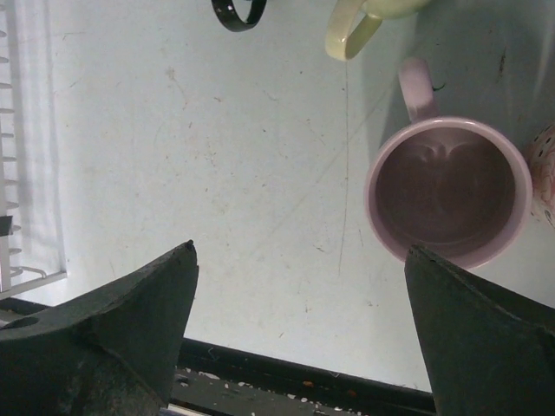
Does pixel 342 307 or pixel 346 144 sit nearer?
pixel 346 144

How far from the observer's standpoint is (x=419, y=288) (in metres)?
0.128

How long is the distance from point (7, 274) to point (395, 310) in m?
0.387

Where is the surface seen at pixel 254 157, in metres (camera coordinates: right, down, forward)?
(-0.020, -0.046, 0.340)

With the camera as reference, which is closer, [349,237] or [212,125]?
[349,237]

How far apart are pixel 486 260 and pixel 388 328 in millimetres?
139

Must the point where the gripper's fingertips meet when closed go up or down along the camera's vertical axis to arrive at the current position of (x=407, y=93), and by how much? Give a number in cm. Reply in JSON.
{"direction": "up", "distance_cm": 8.5}

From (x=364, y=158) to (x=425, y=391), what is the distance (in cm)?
20.8

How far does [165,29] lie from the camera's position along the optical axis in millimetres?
356

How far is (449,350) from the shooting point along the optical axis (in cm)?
10.2

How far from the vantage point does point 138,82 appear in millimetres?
376

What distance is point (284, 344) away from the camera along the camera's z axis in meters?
0.357

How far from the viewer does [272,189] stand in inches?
13.29

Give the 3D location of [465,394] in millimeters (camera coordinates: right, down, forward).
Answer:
(48, 48, 91)

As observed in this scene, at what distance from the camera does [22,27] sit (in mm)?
423

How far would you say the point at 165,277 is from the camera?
4.54 inches

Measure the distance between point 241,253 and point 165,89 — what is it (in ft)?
0.568

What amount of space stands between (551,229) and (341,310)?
17.7 cm

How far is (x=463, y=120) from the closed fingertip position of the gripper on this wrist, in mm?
121

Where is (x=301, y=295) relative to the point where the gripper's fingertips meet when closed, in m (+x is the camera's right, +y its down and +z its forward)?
(0.013, 0.063, 0.193)

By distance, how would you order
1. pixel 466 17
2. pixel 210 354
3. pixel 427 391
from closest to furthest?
1. pixel 466 17
2. pixel 427 391
3. pixel 210 354

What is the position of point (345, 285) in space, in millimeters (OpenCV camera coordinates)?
(60, 68, 324)

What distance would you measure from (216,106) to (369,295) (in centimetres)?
21.8

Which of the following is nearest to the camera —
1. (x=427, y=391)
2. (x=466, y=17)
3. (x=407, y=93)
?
(x=407, y=93)

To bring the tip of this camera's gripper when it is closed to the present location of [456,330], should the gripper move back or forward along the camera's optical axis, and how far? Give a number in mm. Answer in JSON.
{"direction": "back", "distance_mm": 53}

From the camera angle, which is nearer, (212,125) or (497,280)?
(497,280)

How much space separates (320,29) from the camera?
0.986 feet
